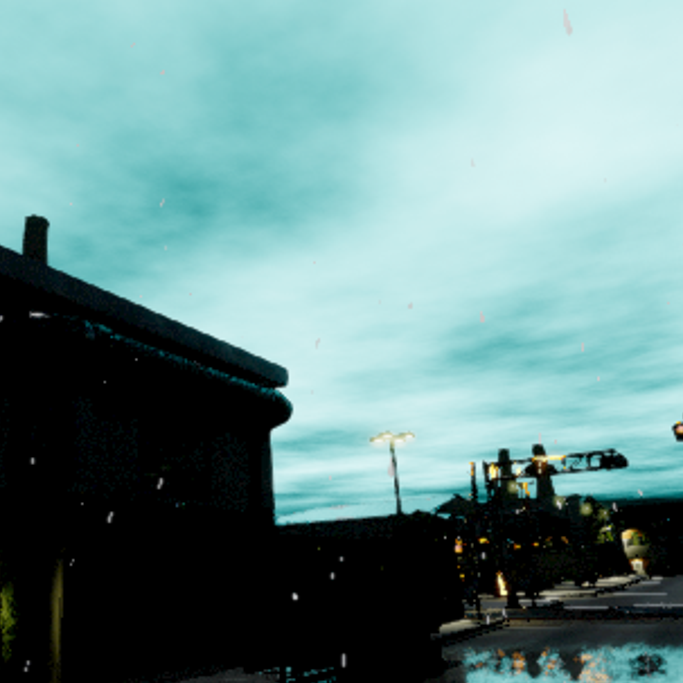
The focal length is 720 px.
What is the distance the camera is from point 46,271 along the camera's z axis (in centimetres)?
1814

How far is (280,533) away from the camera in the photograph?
79.4 meters

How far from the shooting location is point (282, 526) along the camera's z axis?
260 feet

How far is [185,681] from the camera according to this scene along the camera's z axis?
61.4 feet

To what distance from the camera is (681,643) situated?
26457mm

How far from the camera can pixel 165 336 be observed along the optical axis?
22.4 metres

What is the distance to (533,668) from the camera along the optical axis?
2139 cm

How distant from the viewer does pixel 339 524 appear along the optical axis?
76.7m

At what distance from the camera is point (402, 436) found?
135 feet
